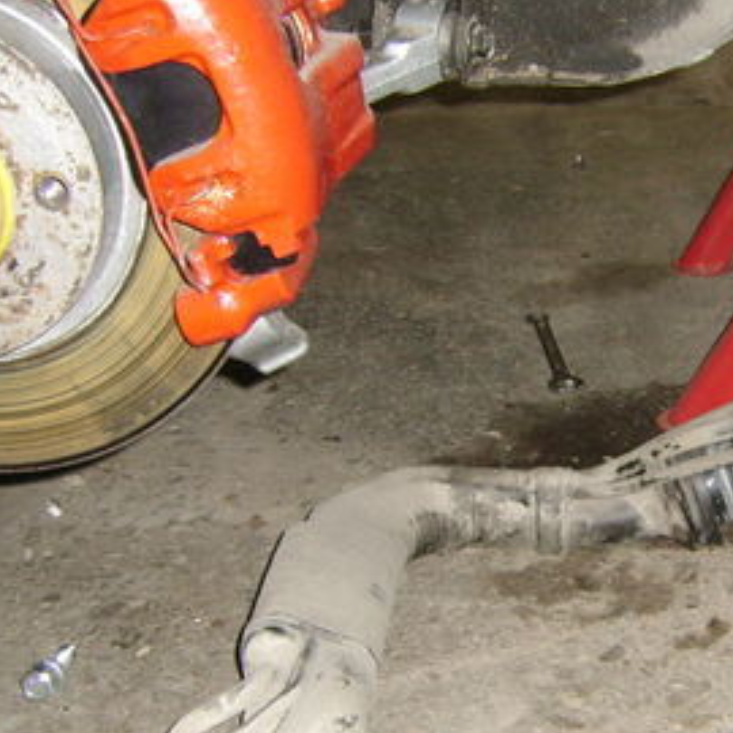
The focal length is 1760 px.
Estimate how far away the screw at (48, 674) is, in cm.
101.7
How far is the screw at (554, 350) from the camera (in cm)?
154.5
